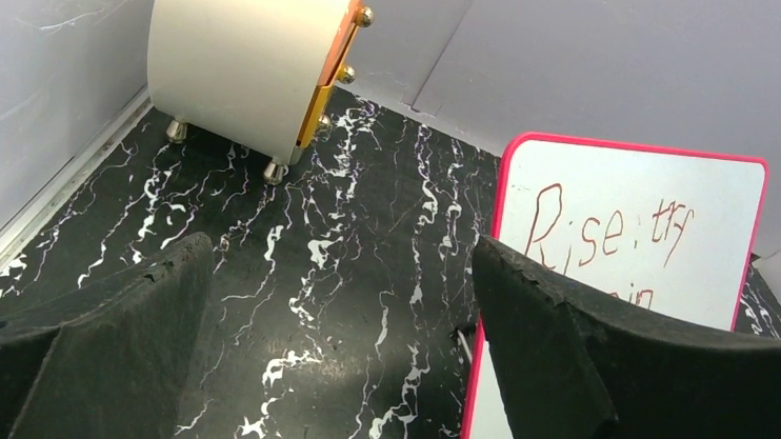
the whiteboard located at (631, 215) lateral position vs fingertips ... 0.261 m right
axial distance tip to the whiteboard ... 0.165 m
